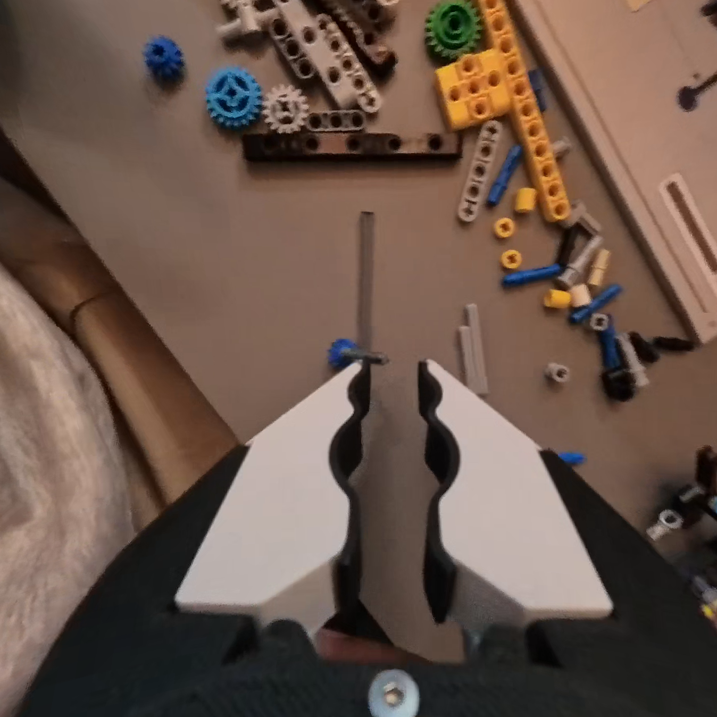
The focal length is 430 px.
please estimate depth for point <323, 497>
[cm]
8.0
I'd like the distance from the camera to the black beam at <350, 146>. [cm]
18.2
I want to know how far the open instruction booklet at <660, 112> is from the camera. [cm]
17.5
what is distance between the long grey axle at <366, 272> and the green gear at <452, 26>
[cm]
9.9
